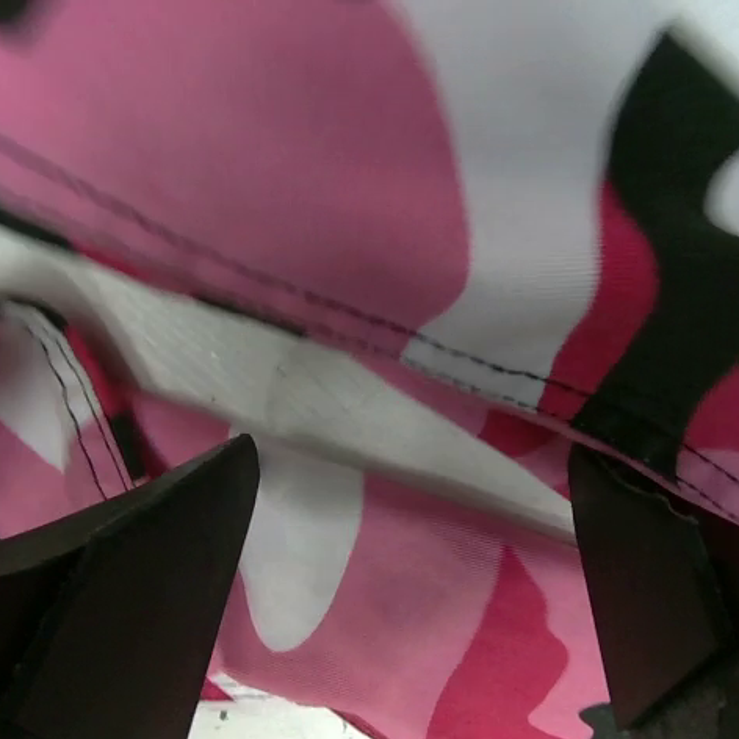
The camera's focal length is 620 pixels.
What direction, left or right, puts the gripper in line with the fabric near (539, 207)? -> Right
How far is the fabric near (539, 207) beyond where the jaws currently end, along the gripper axis? -> 2.2 cm
